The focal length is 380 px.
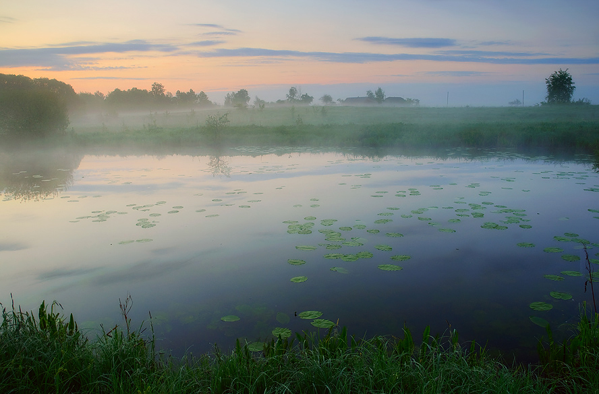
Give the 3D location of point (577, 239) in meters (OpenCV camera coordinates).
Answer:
(4.09, 0.63, 5.57)

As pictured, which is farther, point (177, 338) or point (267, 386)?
point (177, 338)

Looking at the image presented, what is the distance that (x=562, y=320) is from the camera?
11.6 feet

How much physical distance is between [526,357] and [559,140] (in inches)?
798

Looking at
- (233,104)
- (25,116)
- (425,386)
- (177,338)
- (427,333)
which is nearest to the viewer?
(425,386)

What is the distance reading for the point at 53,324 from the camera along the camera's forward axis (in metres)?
3.03

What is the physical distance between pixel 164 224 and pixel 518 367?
591 cm

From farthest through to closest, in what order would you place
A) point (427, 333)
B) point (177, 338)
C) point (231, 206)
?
point (231, 206)
point (177, 338)
point (427, 333)

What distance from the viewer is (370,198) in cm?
865

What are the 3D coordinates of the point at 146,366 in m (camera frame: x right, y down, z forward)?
(-1.12, 1.24, 2.76)

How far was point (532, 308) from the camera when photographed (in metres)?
3.76

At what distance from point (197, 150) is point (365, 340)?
1914cm

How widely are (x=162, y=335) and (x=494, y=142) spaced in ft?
71.3

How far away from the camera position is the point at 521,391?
7.76ft

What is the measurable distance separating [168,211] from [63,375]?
212 inches

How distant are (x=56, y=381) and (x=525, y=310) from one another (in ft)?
13.2

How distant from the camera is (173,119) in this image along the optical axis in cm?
4656

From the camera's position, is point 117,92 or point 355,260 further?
point 117,92

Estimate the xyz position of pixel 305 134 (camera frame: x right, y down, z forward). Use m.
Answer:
(0.45, -4.36, 26.42)

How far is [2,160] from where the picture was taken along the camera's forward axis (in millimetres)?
18094

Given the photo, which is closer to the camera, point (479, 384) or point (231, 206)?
point (479, 384)

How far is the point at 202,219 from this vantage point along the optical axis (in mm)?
7230

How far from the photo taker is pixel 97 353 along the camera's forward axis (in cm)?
280
